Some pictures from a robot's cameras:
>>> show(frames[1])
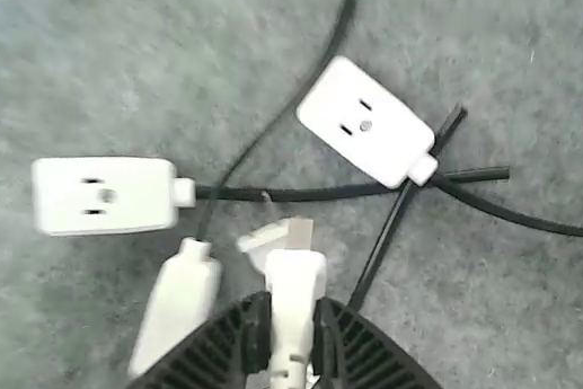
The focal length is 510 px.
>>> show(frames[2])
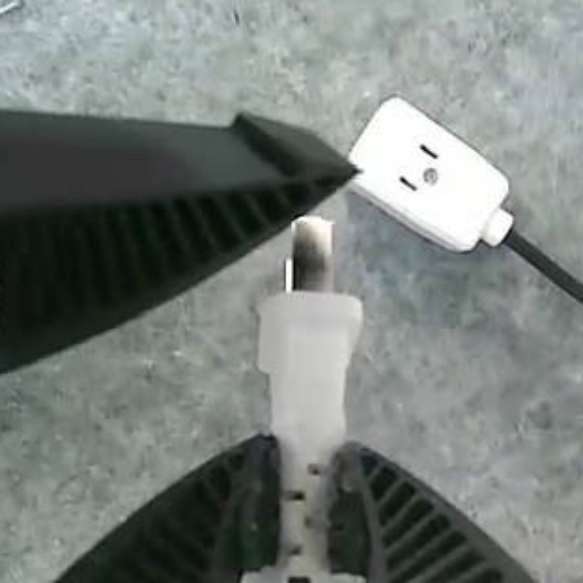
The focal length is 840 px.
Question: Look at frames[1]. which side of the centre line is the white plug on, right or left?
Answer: left

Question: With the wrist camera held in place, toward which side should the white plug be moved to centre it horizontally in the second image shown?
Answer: left

